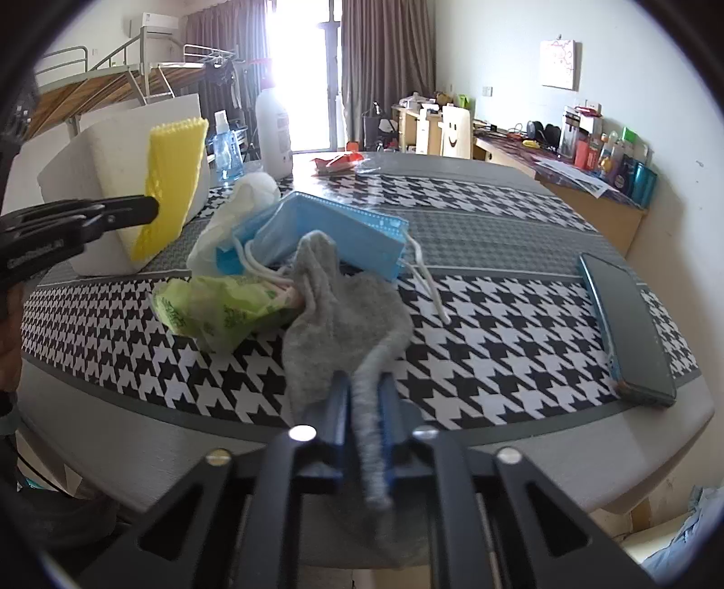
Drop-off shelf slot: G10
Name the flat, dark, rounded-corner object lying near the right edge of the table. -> a smartphone
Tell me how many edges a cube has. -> A cube has twelve edges.
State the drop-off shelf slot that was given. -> slot G10
Tell me: the green plastic bag at <217, 303> or the spot at <334, 295>, which is nearer the camera? -> green plastic bag at <217, 303>
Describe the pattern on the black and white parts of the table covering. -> It has a black and white houndstooth check.
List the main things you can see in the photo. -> There is a table with a phone, a blue face mask, a grey cloth, a green crumpled wrapper, bottles and a white bin, with a bunk bed, curtains and a cluttered desk behind.
